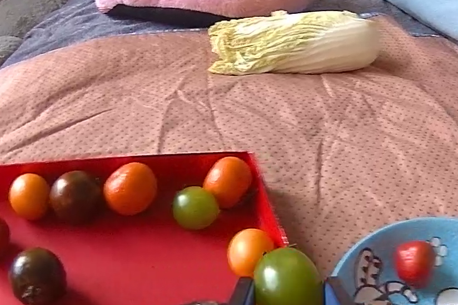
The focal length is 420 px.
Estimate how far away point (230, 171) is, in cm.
30.0
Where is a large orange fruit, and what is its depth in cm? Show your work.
Position in the image: (130, 189)
Opposite edges: (119, 167), (142, 212)
Span in pixels = sqrt((142 - 119)^2 + (212 - 167)^2) = 51 px
True span: about 3.6 cm
Distance from the camera = focal length * true span / span in pixels = 420 * 3.6 / 51 = 29.6 cm
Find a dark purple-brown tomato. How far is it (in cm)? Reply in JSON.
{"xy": [75, 196], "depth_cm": 26.5}
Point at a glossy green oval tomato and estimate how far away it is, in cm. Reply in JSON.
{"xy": [287, 295], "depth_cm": 13.7}
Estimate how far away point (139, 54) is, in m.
0.48
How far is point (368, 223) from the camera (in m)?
0.32
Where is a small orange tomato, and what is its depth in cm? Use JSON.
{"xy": [28, 196], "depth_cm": 25.9}
